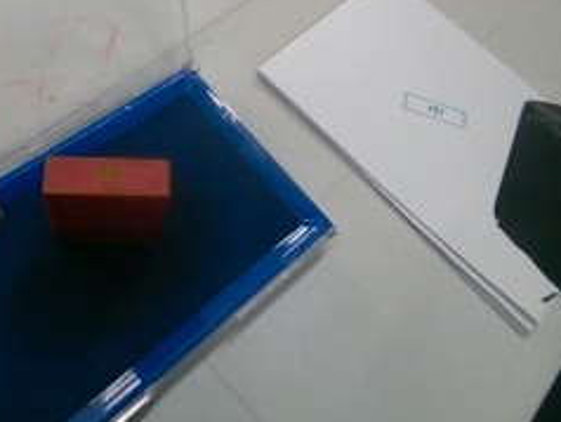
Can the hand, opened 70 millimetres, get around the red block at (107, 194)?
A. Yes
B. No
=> A
